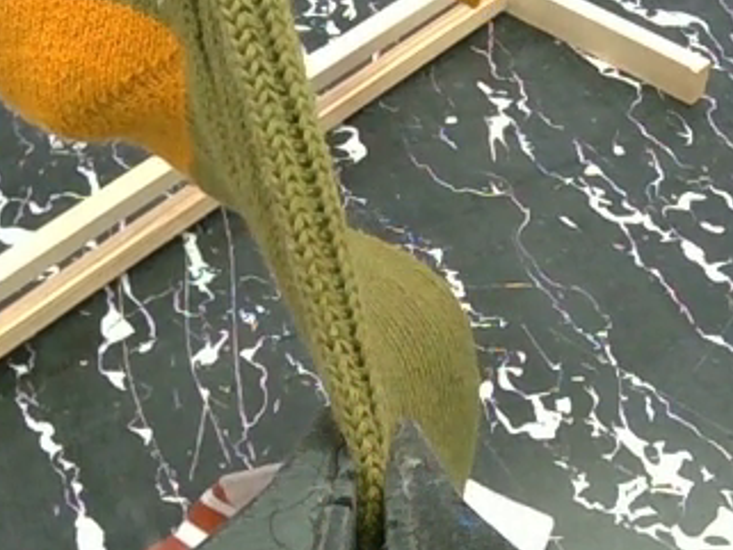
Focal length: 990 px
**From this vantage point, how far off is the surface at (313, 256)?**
12.3 centimeters

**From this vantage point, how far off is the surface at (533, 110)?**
54.1 centimeters

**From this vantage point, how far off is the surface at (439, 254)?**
47.8 centimeters

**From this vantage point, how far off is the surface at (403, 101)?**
55.4 centimeters

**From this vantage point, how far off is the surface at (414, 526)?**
9.7 centimeters

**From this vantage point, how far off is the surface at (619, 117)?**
53.3 centimeters

